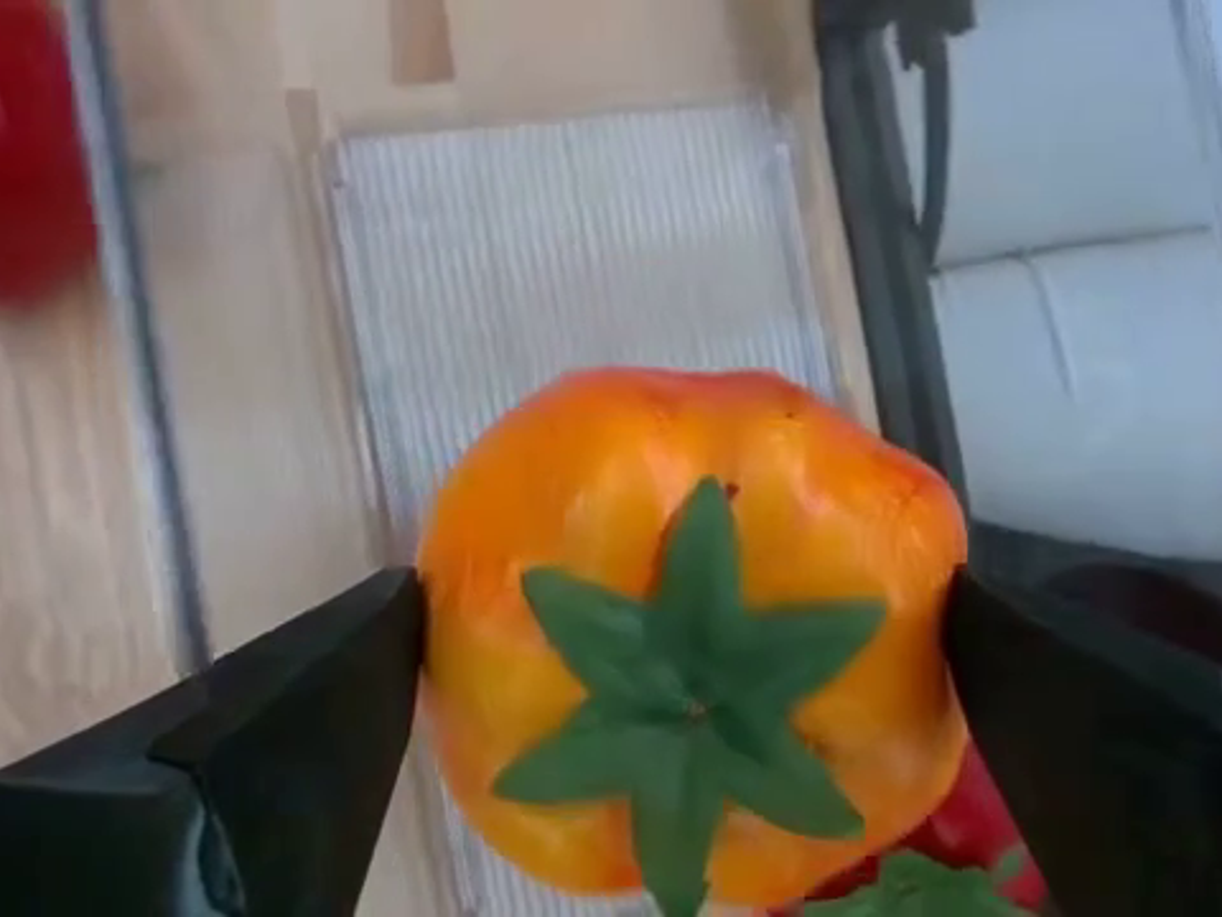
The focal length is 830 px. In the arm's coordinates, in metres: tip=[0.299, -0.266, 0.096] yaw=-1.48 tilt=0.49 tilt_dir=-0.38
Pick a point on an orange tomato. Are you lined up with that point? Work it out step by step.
Orange tomato: pixel (691, 638)
Where the gripper would land: (684, 609)
Offset right in the picture ≈ -0.005 m
Offset up in the picture ≈ -0.002 m
Picture right, in the arm's axes = (cos(yaw), sin(yaw)) = (cos(-1.48), sin(-1.48)) = (0.091, -0.996)
Picture up, in the arm's axes = (-sin(yaw), cos(yaw)) = (0.996, 0.091)
Move = offset right · picture right + offset up · picture up = -0.005 · (0.091, -0.996) + (-0.002) · (0.996, 0.091) = (-0.002, 0.005) m
New position = tip + move = (0.299, -0.266) + (-0.002, 0.005) = (0.297, -0.261) m
Length of the move = √((-0.002)² + 0.005²) = 0.005 m
Lined up (within 0.02 m)? 0.005 < 0.02, so yes
